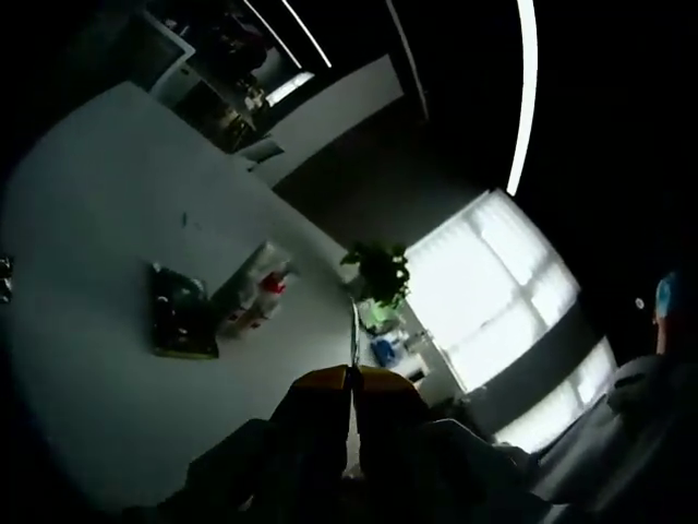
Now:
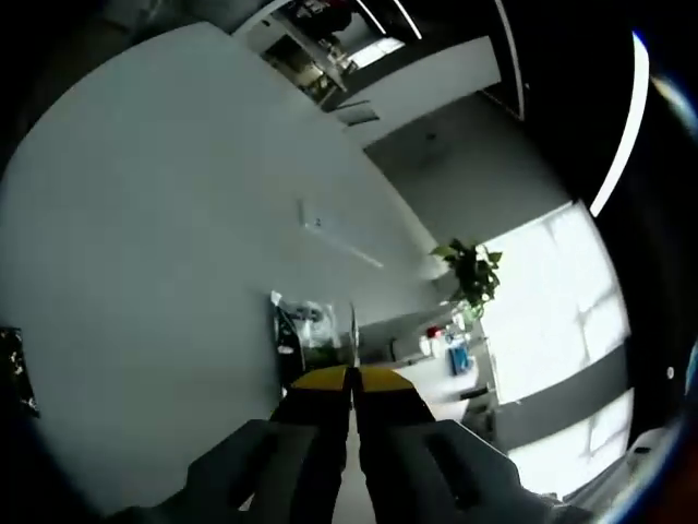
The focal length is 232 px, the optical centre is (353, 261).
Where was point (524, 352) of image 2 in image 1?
[472, 339]
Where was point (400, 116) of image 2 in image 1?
[310, 146]
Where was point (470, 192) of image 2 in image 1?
[385, 206]
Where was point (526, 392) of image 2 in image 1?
[488, 376]
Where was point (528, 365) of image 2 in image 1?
[481, 350]
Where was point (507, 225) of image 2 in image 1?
[426, 227]
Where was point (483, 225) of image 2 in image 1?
[402, 233]
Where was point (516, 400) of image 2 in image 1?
[481, 385]
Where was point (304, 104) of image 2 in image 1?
[204, 146]
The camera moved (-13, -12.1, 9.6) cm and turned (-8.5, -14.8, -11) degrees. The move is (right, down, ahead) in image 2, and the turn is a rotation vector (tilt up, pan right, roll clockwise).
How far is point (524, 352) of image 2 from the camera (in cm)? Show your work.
In image 1: (472, 339)
Lens distortion: too large to triangulate
Estimated depth ≈ 175.3 cm
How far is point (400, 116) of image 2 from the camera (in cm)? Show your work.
In image 1: (310, 146)
Lens distortion: too large to triangulate
Estimated depth ≈ 234.6 cm
